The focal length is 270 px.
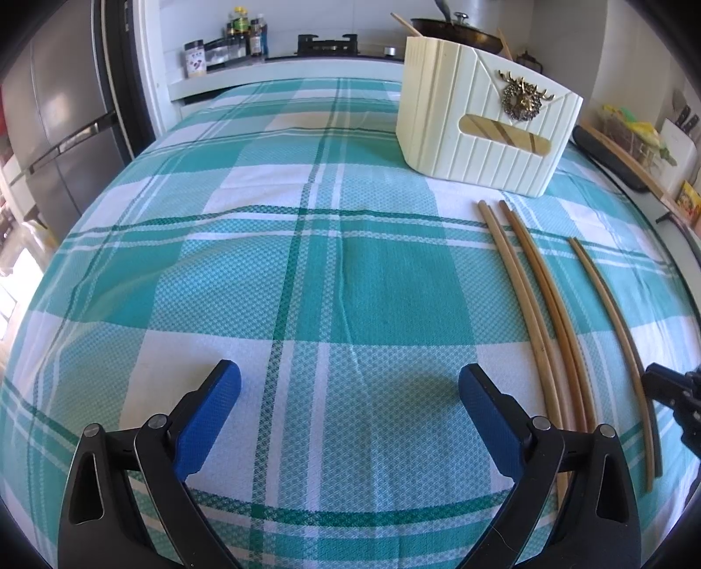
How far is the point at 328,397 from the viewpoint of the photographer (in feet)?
0.354

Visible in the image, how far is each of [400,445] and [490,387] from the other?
1.70 inches

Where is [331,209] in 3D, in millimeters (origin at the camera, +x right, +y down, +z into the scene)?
(-11, -56, 182)

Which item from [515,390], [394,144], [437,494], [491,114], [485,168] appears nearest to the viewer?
[437,494]

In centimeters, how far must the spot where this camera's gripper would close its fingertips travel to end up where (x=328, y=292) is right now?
3.6

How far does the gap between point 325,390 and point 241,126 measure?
34.9 centimetres

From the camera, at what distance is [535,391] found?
10.8cm

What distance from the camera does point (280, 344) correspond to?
0.398 feet

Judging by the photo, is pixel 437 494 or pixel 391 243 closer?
pixel 437 494

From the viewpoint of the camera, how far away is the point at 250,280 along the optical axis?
0.467 feet

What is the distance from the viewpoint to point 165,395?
10.0 cm

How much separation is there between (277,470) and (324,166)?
0.732ft

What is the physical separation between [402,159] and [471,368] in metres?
0.208

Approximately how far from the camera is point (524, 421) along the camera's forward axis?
0.064 metres

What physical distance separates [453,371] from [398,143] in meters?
0.246

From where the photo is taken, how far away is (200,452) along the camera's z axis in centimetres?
6.8

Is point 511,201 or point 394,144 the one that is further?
point 394,144

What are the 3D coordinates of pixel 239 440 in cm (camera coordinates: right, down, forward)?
(-4.5, 6.3, 9.4)

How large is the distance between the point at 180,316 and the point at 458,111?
0.237 meters

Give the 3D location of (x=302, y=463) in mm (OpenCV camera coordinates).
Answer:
(-18, 69, 90)

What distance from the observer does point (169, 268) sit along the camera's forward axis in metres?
0.144

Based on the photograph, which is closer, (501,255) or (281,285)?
(281,285)

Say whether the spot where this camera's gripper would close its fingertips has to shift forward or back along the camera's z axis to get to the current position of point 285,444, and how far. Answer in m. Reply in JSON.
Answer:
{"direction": "back", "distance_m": 0.036}

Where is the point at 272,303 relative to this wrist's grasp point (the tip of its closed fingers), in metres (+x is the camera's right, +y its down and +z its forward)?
(-0.038, -0.028, 0.004)

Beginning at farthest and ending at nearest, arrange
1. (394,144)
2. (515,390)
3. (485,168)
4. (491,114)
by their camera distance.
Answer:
(394,144), (485,168), (491,114), (515,390)

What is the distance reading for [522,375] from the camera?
0.114 metres

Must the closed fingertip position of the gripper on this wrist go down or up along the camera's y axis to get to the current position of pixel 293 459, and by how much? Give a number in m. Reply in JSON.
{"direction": "down", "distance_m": 0.033}
